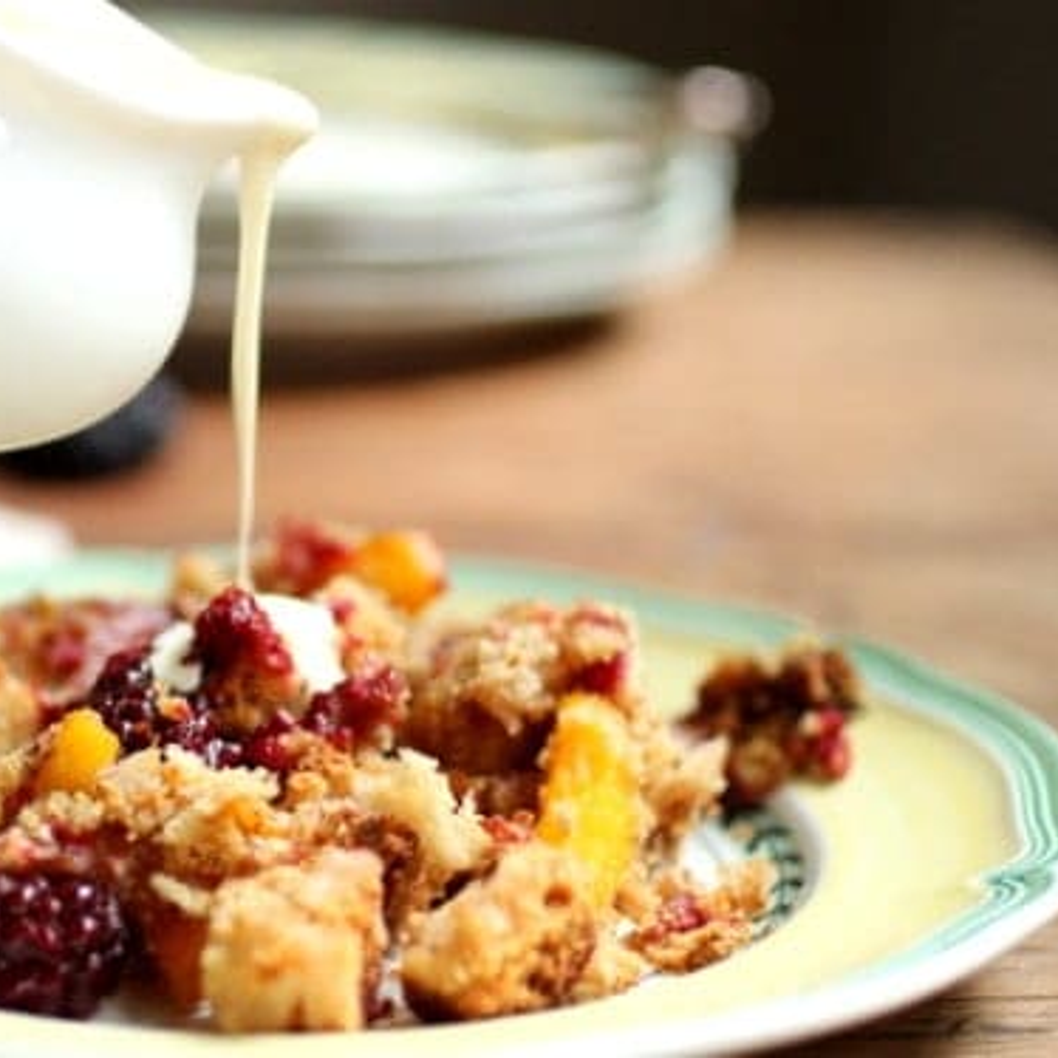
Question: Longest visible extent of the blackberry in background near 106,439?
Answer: Probably 1.3 inches.

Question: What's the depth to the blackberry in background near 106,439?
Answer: It's roughly 26.2 inches from the lens.

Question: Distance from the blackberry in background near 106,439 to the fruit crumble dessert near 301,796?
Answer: Looks like 9.5 inches.

